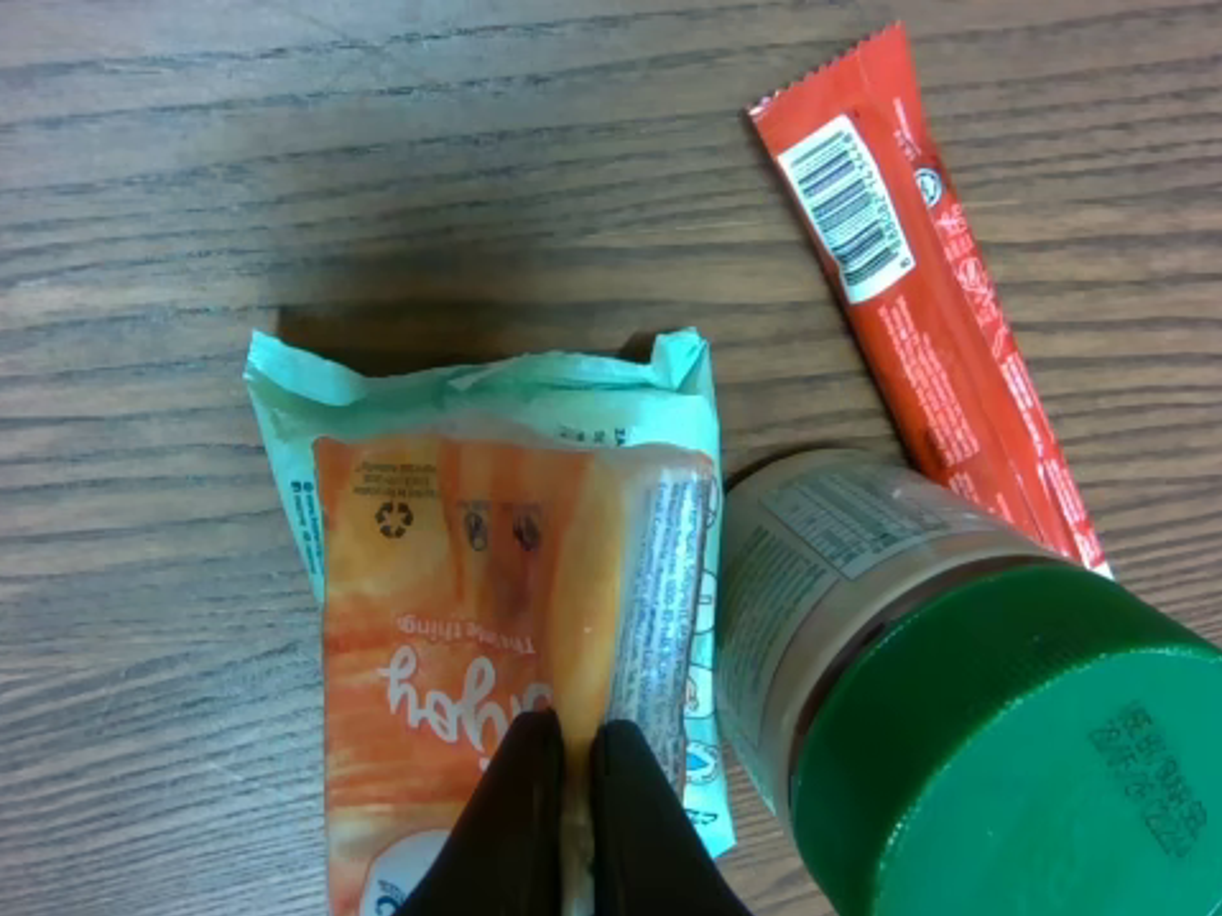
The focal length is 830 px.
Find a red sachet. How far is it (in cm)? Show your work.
Location: (840, 126)
Edge pixels: (863, 351), (996, 300)
Size in pixels = √((996 - 863)² + (351 - 300)²) = 142 px
Physical size ≈ 2.8 cm
Distance = focal length · physical size / size in pixels = 830 · 2.8 / 142 = 16.4 cm
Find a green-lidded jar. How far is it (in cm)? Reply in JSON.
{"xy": [1016, 753], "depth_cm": 10.4}
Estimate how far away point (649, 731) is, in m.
0.095
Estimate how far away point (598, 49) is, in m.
0.142
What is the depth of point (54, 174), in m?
0.131
